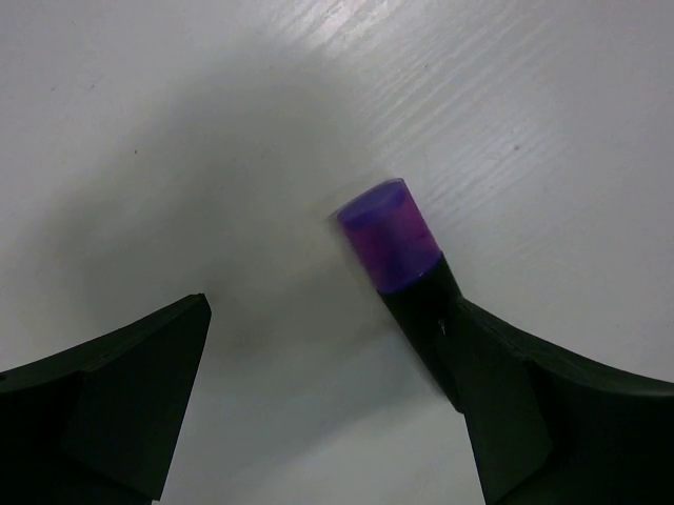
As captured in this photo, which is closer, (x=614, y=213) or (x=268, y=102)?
(x=268, y=102)

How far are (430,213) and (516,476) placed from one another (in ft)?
0.291

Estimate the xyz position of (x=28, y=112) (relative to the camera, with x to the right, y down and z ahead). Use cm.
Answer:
(-9.6, -4.3, 12.5)

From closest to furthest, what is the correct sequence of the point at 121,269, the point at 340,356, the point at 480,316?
the point at 480,316, the point at 121,269, the point at 340,356

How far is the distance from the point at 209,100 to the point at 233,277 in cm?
6.2

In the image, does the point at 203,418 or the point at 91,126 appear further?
the point at 203,418

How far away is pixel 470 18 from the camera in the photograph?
128mm

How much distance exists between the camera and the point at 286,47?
0.126 meters

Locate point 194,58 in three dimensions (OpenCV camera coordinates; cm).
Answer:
(-4.5, -5.9, 12.4)

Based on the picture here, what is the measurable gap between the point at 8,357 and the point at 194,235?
0.088 meters

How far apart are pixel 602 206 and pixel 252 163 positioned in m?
0.133

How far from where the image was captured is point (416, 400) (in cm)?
18.4

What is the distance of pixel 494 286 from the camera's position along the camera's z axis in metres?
0.166

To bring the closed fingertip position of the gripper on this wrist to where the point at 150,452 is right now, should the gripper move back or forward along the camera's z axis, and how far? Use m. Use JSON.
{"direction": "back", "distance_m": 0.043}

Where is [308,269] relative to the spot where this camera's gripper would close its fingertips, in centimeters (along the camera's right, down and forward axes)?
(-0.6, -1.2, 0.5)

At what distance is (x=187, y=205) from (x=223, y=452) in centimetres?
11.5

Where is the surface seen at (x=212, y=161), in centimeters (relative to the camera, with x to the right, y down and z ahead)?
(-4.3, -3.0, 13.6)

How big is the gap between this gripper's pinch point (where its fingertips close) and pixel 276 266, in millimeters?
22

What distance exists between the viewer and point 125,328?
107 mm

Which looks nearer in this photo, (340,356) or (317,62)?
(317,62)

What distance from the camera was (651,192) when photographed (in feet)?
0.517

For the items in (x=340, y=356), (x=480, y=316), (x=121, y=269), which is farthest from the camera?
(x=340, y=356)

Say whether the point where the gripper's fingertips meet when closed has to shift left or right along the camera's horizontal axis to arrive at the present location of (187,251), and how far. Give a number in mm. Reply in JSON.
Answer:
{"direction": "left", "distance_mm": 48}

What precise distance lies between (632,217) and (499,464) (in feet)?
0.388

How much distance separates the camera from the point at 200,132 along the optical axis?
13.3cm

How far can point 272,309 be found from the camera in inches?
6.27

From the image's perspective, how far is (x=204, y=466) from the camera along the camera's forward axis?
0.610 ft
